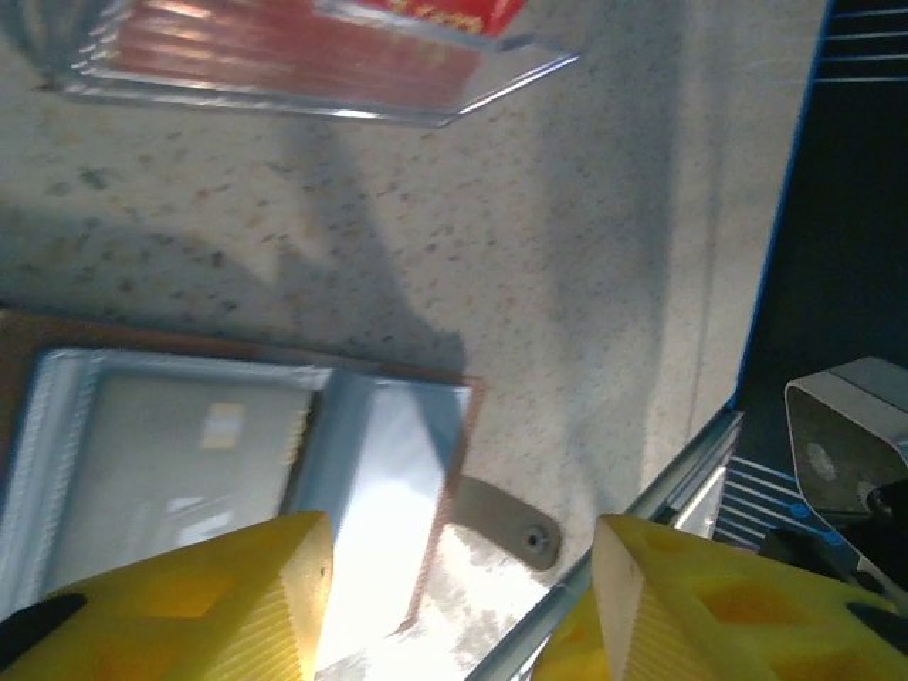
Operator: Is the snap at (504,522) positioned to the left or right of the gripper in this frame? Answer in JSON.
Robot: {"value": "right"}
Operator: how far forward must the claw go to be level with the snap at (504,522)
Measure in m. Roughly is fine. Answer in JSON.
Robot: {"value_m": 0.09}
